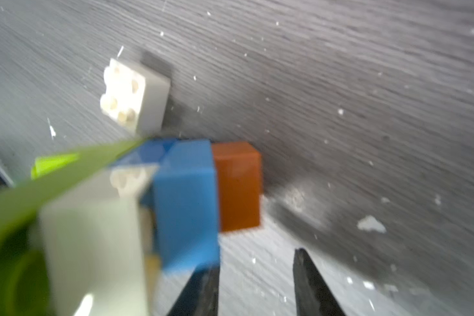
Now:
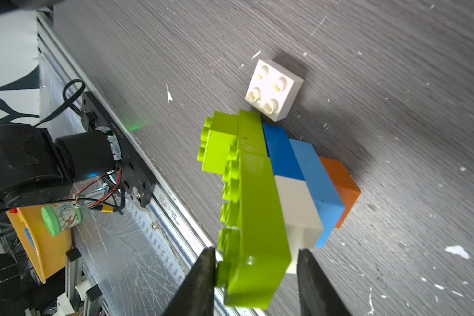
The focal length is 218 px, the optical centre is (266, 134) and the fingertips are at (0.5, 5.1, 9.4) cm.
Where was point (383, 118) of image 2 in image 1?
[249, 79]
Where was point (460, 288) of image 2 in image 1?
[391, 279]
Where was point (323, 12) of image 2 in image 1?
out of view
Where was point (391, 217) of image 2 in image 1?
[291, 204]
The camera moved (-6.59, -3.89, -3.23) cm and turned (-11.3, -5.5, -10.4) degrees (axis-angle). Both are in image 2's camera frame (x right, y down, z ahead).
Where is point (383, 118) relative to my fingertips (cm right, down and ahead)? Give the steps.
Same point in image 1: (249, 79)
Lens distortion: small
Corrected for the turn = (249, 79) rotated by (11.3, 5.5, 10.4) degrees = (284, 30)
Parallax in x = 284 - 383 = -99 px
Pixels from centre = 284 - 266 = 18 px
Depth = (focal length * move right - pixels from centre * move ahead) / parallax = (218 * (-6.59) - 18 * (-3.23)) / (-99) = (-1436.62 - (-58.14)) / (-99) = -1378.48 / (-99) = 13.9 cm
Right of the camera = (x - centre x) * depth / focal length = (383 - 266) * 13.9 / 218 = 7.5 cm
Down from the camera = (y - centre y) * depth / focal length = (118 - 134) * 13.9 / 218 = -1.0 cm
From the fingertips = (right, down, depth) - fingertips = (7.5, -1.0, 13.9) - (0.5, 5.1, 9.4) = (7.0, -6.1, 4.5) cm
Between the fingers? no
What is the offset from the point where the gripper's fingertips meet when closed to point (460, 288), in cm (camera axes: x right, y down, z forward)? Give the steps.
Same point in image 1: (391, 279)
Lens distortion: small
Corrected for the turn = (391, 279) rotated by (11.3, 5.5, 10.4) degrees = (381, 249)
Parallax in x = 381 - 460 = -79 px
Pixels from centre = 381 - 266 = 115 px
Depth = (focal length * move right - pixels from centre * move ahead) / parallax = (218 * (-6.59) - 115 * (-3.23)) / (-79) = (-1436.62 - (-371.45)) / (-79) = -1065.17 / (-79) = 13.5 cm
Right of the camera: about 12.1 cm
Down from the camera: about 8.9 cm
From the fingertips = (right, down, depth) - fingertips = (12.1, 8.9, 13.5) - (0.5, 5.1, 9.4) = (11.6, 3.8, 4.1) cm
Between the fingers? no
